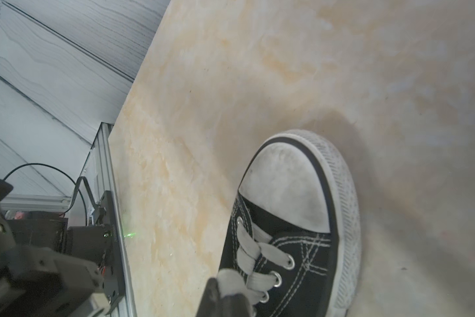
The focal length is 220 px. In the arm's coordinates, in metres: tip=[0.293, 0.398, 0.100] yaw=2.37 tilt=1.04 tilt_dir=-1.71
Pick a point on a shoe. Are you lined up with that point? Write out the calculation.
Shoe: pixel (291, 248)
Going straight down, the gripper lands at: (292, 266)
Error right in the image ~ 0.001 m
Error up in the image ~ 0.009 m
Image right, in the arm's axes = (cos(yaw), sin(yaw)) = (cos(2.37), sin(2.37)) = (-0.717, 0.697)
Image up, in the arm's axes = (-sin(yaw), cos(yaw)) = (-0.697, -0.717)
Move = error right * image right + error up * image up = 0.001 * (-0.717, 0.697) + 0.009 * (-0.697, -0.717) = (-0.007, -0.006) m
Goal = tip + move = (0.293, 0.398) + (-0.007, -0.006) = (0.286, 0.392) m
Distance to move = sqrt((-0.007)**2 + (-0.006)**2) = 0.009 m
Lined up (within 0.02 m)? 0.009 < 0.02, so yes
